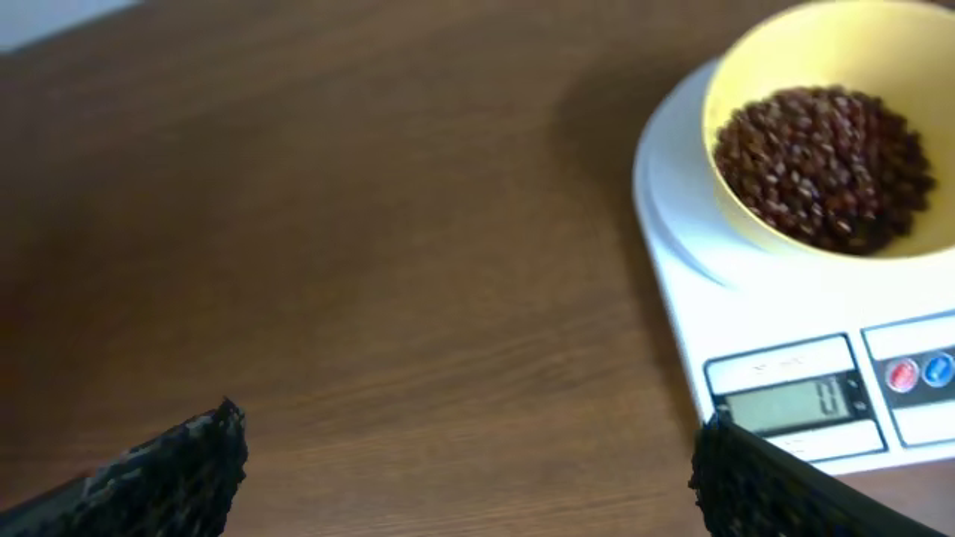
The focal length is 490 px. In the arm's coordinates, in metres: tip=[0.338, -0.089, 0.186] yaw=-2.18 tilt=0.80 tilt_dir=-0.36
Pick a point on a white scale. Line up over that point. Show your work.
White scale: at (816, 358)
Going straight down, the gripper lands at: (558, 431)
Gap right in the image ~ 0.127 m
Gap up in the image ~ 0.034 m
Image right, in the arm's axes = (cos(yaw), sin(yaw)) = (cos(-2.18), sin(-2.18)) = (-0.572, -0.820)
Image up, in the arm's axes = (-sin(yaw), cos(yaw)) = (0.820, -0.572)
Move = gap right * image right + gap up * image up = 0.127 * (-0.572, -0.820) + 0.034 * (0.820, -0.572) = (-0.045, -0.124) m
Goal = tip + move = (0.338, -0.089) + (-0.045, -0.124) = (0.293, -0.213) m
Length of the move = sqrt((-0.045)**2 + (-0.124)**2) = 0.132 m
Already lined up (within 0.02 m)? 0.132 >= 0.02, so no
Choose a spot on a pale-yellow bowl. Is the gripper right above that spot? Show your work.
Pale-yellow bowl: at (873, 45)
Going straight down, the gripper lands at: (558, 431)
Gap right in the image ~ 0.156 m
Gap up in the image ~ 0.168 m
Image right, in the arm's axes = (cos(yaw), sin(yaw)) = (cos(-2.18), sin(-2.18)) = (-0.572, -0.820)
Image up, in the arm's axes = (-sin(yaw), cos(yaw)) = (0.820, -0.572)
Move = gap right * image right + gap up * image up = 0.156 * (-0.572, -0.820) + 0.168 * (0.820, -0.572) = (0.049, -0.224) m
Goal = tip + move = (0.338, -0.089) + (0.049, -0.224) = (0.387, -0.313) m
Length of the move = sqrt(0.049**2 + (-0.224)**2) = 0.229 m
Lined up (within 0.02 m)? 0.229 >= 0.02, so no
